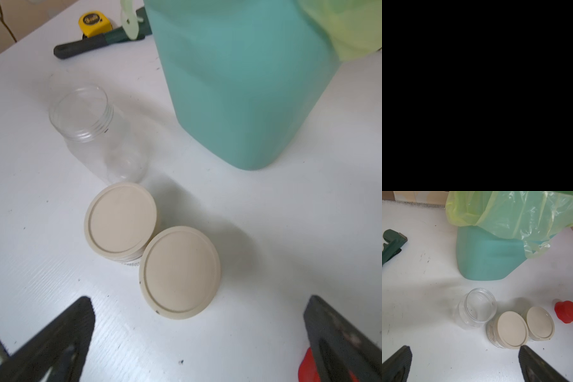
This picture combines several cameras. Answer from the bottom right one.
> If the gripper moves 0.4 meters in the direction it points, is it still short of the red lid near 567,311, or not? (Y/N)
N
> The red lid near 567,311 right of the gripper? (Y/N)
Y
